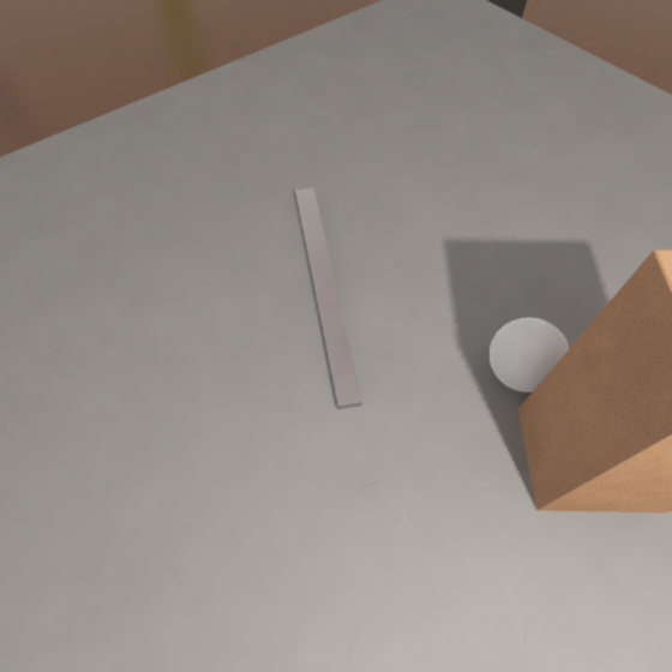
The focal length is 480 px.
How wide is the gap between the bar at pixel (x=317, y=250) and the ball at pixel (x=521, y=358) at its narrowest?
Approximately 10.2 centimetres
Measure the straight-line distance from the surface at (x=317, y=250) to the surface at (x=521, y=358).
Approximately 20.6 centimetres
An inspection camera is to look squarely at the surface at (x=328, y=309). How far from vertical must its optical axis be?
Approximately 0°
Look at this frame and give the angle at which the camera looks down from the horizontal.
Approximately 59°
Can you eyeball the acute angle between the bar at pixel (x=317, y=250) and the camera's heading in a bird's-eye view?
Approximately 11°
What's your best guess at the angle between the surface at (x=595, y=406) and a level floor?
Approximately 90°
